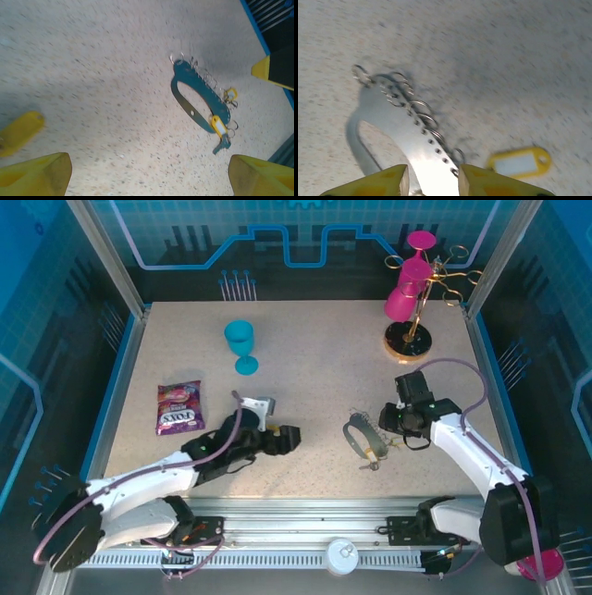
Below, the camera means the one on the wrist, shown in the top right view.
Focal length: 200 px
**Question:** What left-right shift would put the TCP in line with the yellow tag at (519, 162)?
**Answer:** Around 70 millimetres right.

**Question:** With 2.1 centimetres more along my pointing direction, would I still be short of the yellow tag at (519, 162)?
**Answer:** Yep.

